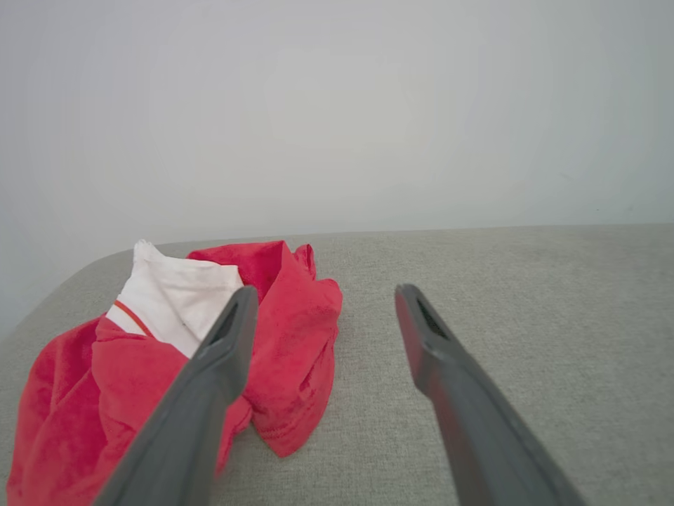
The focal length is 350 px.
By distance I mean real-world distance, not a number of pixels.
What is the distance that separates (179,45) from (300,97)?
17.9 centimetres

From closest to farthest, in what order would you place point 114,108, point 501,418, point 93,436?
point 501,418 → point 93,436 → point 114,108

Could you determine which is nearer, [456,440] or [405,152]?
[456,440]

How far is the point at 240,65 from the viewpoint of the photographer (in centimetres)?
47.9

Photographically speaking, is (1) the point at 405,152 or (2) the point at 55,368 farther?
(1) the point at 405,152

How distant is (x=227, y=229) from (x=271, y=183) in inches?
4.74

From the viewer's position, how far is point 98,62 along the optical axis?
0.471 m

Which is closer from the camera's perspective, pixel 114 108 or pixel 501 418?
pixel 501 418

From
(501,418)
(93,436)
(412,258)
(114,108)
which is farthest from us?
(114,108)

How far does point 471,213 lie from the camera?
24.42 inches

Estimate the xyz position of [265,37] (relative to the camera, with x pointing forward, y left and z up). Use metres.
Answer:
(0.463, 0.098, 0.295)

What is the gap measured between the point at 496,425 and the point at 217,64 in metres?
0.548

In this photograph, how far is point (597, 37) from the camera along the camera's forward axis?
1.593ft

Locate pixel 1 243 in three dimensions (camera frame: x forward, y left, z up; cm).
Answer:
(61.4, 62.6, 1.7)

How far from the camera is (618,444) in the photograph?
0.677 ft

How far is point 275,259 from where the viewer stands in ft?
0.883

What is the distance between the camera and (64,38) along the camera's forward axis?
0.454m

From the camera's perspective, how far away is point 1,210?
22.87 inches

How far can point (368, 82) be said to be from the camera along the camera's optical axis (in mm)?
499

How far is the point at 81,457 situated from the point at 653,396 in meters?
0.346

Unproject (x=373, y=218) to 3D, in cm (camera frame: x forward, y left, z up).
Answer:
(61.6, -6.3, 6.1)

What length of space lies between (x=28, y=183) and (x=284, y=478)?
0.657 m
